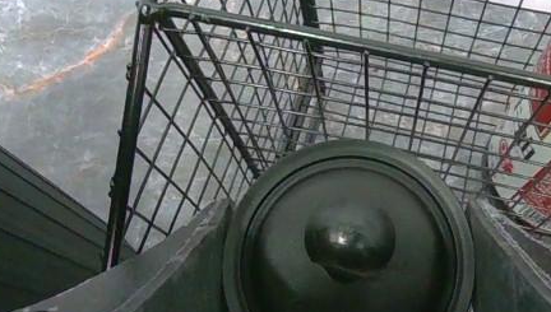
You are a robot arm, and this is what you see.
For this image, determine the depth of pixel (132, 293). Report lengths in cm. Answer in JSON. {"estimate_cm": 8.9}
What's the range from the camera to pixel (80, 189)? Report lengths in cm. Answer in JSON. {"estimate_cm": 33.3}
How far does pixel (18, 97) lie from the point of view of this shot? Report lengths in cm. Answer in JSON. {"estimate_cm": 36.3}
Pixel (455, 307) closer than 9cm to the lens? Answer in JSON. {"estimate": false}
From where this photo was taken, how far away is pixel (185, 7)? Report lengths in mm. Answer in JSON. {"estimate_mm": 125}
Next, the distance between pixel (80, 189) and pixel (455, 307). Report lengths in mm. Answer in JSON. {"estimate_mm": 258}
